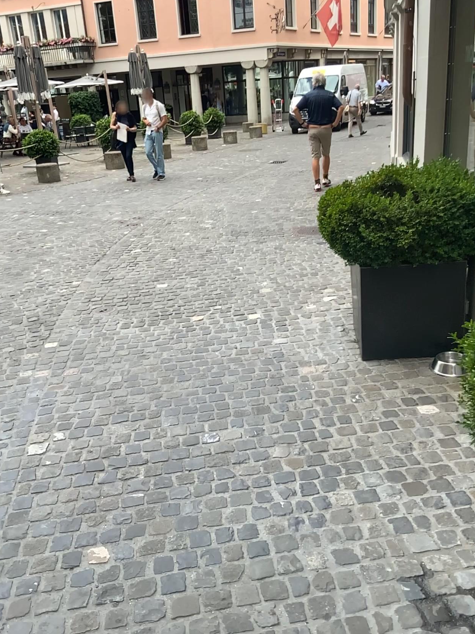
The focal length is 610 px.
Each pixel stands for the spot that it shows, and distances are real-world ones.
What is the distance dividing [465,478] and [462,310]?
4.38 ft

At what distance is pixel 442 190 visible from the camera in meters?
3.32

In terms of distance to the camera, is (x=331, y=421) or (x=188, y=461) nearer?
(x=188, y=461)

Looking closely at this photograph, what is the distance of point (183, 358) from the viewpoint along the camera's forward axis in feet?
13.2

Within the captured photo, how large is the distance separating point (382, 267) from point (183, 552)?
2.01m

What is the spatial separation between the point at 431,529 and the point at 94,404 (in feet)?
6.64

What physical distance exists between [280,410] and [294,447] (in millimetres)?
372

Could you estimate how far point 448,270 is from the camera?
3.50m

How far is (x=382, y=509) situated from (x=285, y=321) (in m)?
2.20

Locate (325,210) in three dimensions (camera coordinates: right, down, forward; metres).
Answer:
(0.52, -0.63, 3.57)

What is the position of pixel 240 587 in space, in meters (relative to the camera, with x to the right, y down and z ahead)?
(0.01, 0.92, 2.07)

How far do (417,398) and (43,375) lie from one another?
236 centimetres

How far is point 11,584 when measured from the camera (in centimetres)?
221

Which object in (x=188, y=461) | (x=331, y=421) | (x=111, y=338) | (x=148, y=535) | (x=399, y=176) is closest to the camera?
(x=148, y=535)

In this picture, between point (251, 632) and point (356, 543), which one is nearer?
point (251, 632)

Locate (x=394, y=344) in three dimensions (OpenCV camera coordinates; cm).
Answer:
(95, 17, 366)

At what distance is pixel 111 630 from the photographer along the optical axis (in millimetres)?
1952

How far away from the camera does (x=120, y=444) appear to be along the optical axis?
3059mm

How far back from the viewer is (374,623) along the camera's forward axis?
1.87 meters

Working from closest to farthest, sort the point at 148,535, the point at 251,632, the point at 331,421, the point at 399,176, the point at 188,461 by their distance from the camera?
the point at 251,632, the point at 148,535, the point at 188,461, the point at 331,421, the point at 399,176

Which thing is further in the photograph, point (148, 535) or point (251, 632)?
point (148, 535)

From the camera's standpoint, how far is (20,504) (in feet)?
8.76

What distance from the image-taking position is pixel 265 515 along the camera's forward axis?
2.43 metres
